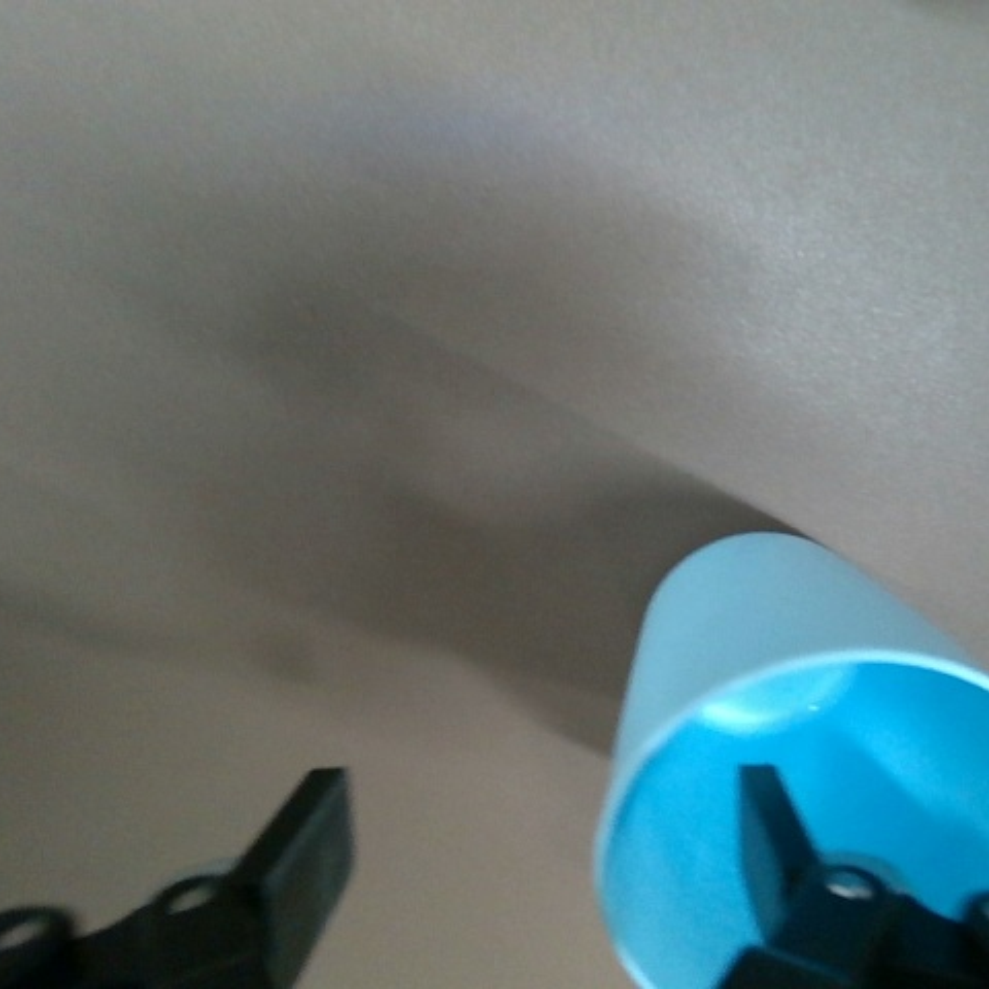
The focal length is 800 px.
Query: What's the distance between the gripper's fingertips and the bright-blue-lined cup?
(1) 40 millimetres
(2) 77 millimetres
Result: 2
